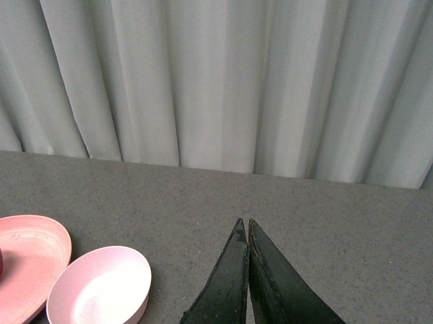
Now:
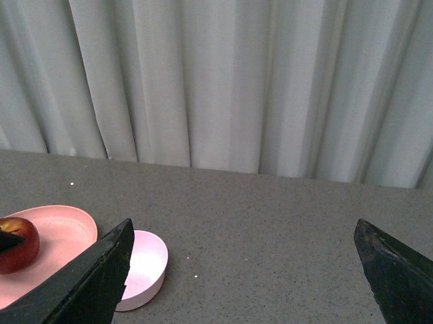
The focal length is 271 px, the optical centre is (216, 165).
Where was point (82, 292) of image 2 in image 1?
on the gripper
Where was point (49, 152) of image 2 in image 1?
[23, 151]
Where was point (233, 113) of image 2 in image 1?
[225, 108]
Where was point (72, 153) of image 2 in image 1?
[49, 152]
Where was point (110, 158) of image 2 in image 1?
[91, 157]
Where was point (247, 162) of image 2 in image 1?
[242, 161]
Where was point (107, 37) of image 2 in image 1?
[81, 21]
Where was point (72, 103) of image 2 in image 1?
[45, 97]
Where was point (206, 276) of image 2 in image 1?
[195, 297]
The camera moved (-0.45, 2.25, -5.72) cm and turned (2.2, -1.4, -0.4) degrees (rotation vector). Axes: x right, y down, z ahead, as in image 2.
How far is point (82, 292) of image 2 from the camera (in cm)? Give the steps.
Same point in image 1: it moves with the camera, so can't triangulate
Depth ≈ 6.9 cm
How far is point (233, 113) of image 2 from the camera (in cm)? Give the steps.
Same point in image 1: (225, 108)
Lens distortion: small
With the camera's turn undone = (225, 108) rotated by (-2.2, 1.4, 0.4) degrees = (232, 119)
Disparity in y = 119 − 113 = 6 px, too small to triangulate
Depth ≈ 60.7 cm
